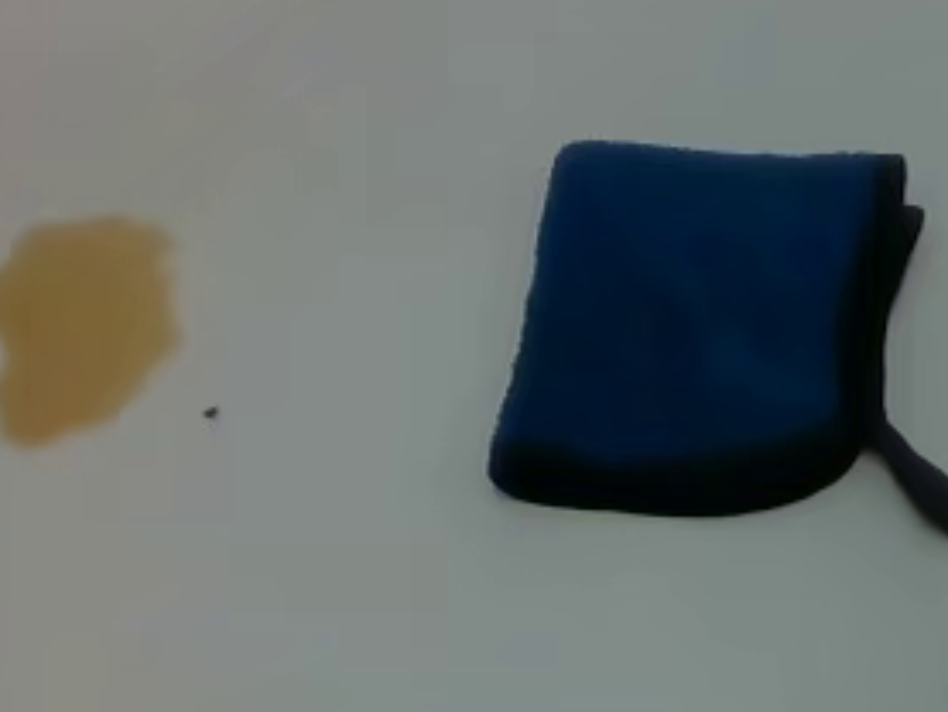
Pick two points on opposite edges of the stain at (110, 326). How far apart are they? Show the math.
Actual size ≈ 4.9 cm
Endpoints: (2, 340), (172, 319)
Apparent size = √((172 − 2)² + (340 − 319)²) = 171 px
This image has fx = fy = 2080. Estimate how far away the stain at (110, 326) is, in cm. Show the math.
Depth = focal length × actual size / apparent size = 2080 × 4.9 / 171 = 59.6 cm
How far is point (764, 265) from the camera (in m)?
0.596
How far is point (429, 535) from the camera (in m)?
0.566
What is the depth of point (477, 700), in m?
0.539
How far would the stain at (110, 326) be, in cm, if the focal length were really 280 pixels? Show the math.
Depth = focal length × actual size / apparent size = 280 × 4.9 / 171 = 8.0 cm
